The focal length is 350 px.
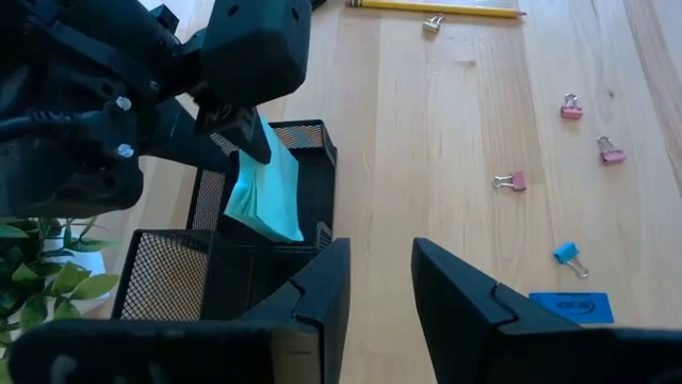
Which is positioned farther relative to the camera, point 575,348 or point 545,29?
point 545,29

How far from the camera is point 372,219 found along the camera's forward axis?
30.0 cm

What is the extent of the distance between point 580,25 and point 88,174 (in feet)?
1.41

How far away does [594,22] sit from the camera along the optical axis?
13.47 inches

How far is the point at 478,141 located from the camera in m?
0.31

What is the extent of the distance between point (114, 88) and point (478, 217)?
0.857ft

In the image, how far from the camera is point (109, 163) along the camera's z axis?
13.8cm

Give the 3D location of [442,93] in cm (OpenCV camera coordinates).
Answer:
(9.7, -10.1, 33.7)

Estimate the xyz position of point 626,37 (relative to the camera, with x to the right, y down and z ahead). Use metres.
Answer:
(0.273, -0.153, 0.330)

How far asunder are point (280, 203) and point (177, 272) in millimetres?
83

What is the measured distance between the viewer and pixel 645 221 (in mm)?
266

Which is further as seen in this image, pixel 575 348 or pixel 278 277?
pixel 278 277

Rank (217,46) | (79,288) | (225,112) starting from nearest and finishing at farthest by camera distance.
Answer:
(217,46) → (225,112) → (79,288)

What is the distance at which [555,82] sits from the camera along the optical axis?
0.32m

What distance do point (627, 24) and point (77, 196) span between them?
0.47m

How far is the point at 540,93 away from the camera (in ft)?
1.05

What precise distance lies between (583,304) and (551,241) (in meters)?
0.05

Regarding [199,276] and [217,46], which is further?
[199,276]

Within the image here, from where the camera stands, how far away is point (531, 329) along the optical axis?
0.06m

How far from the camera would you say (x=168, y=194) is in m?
0.34

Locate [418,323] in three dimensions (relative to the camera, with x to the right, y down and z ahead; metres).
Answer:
(0.057, 0.097, 0.263)

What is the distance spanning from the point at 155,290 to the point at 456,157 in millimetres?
257

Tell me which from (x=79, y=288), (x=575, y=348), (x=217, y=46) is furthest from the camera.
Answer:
(x=79, y=288)
